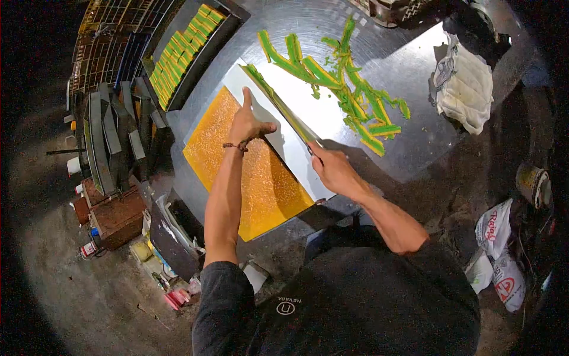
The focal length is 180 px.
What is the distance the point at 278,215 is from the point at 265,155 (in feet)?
0.60

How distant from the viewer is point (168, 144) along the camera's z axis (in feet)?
2.31

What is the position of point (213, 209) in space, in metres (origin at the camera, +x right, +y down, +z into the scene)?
(-0.140, 0.060, 0.319)

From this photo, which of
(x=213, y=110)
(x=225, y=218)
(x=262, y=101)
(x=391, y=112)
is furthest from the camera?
(x=213, y=110)

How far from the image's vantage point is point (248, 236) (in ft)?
2.04

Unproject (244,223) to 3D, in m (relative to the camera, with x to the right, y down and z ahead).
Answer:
(-0.154, 0.160, 0.605)

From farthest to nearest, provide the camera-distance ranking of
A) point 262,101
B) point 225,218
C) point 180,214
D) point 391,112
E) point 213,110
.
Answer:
point 180,214 → point 213,110 → point 262,101 → point 391,112 → point 225,218

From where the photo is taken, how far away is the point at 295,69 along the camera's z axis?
1.332 feet

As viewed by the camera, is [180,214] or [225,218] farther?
[180,214]

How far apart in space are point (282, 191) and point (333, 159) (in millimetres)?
205

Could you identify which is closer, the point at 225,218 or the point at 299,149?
the point at 225,218

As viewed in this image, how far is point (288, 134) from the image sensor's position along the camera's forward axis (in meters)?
0.43

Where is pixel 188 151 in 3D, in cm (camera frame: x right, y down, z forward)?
(-37.5, -9.8, 60.8)

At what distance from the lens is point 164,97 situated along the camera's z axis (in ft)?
1.70

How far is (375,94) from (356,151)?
0.493 feet

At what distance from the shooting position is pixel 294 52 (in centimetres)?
38.8

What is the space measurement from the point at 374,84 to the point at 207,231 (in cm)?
47.6

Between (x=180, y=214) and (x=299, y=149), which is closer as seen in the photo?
(x=299, y=149)

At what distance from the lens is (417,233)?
26.6 centimetres

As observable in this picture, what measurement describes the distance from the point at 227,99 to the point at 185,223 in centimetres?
71.4

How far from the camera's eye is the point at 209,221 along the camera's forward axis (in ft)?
1.03

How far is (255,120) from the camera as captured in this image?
38.7 centimetres

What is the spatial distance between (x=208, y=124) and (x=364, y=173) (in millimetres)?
491
